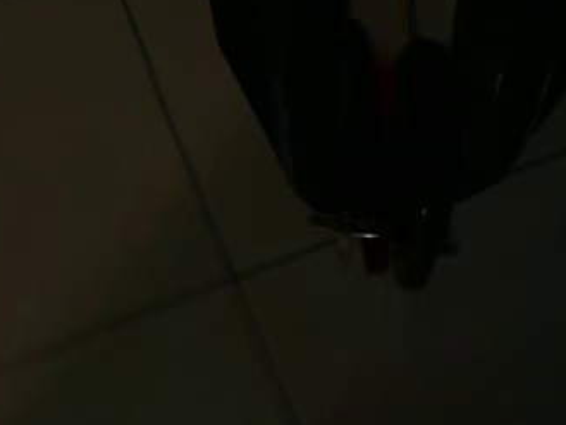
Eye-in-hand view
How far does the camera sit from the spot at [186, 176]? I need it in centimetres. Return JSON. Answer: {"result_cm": 64.6}
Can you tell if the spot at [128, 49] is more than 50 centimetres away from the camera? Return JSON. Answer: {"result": true}
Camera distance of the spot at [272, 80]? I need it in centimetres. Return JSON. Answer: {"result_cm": 7.7}
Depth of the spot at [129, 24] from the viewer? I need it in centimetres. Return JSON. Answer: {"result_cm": 63.5}
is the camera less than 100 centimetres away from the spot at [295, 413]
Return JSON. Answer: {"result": true}
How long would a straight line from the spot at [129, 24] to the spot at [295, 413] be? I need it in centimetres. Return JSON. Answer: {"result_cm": 38.4}
